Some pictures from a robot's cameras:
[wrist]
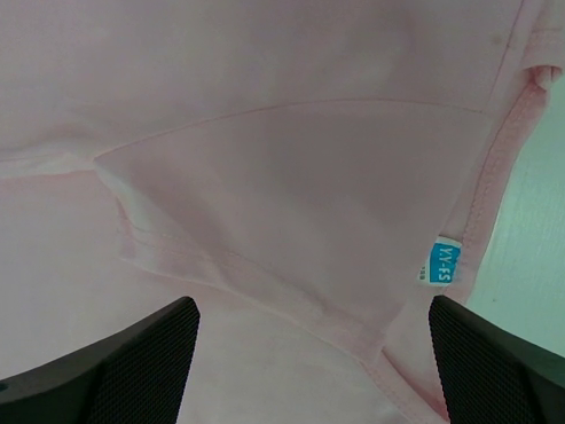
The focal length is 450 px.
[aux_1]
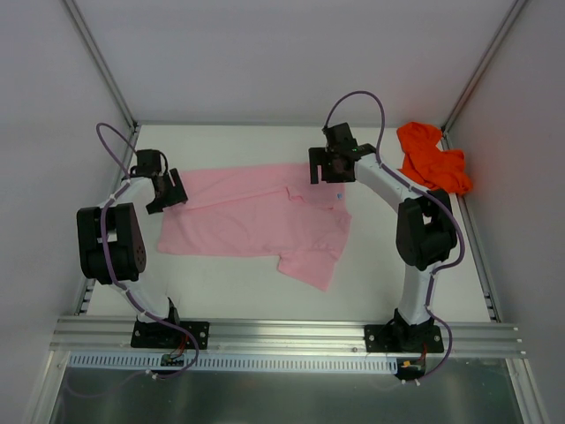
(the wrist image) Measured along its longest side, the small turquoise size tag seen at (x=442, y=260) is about 2.4 cm.
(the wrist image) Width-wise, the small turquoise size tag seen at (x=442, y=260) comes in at 1.5 cm.
